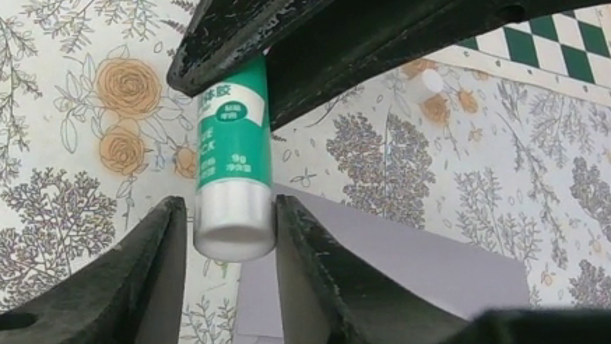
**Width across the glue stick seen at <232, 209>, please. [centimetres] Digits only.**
1.7

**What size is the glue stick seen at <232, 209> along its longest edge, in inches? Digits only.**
1.9

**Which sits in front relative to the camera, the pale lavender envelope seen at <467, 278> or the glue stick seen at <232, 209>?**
glue stick

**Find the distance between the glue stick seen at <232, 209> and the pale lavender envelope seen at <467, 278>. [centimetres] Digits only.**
32.8

